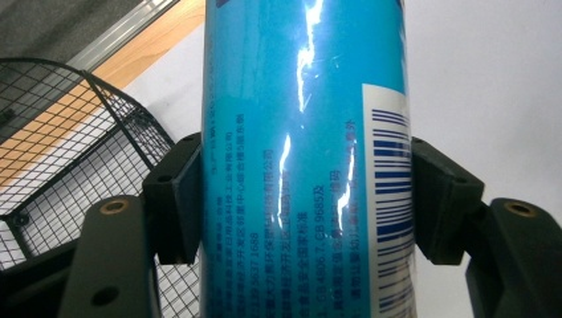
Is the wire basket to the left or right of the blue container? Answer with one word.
Left
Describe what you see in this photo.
A glossy blue cylindrical container with printed text and a barcode is held between two black gripper fingers. Behind it is a white surface, with a black wire mesh basket on the left. A strip of light wood and a dark grey area show in the upper left corner.
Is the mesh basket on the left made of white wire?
No, the basket's wire is black.
How far away does the tall glossy blue cylindrical can at [301, 159] sit from the point where this was shot? Measure in millimeters. A rough figure will do. Answer in a sentence.
That's 67 mm.
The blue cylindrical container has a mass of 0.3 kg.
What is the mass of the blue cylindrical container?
0.3 kg
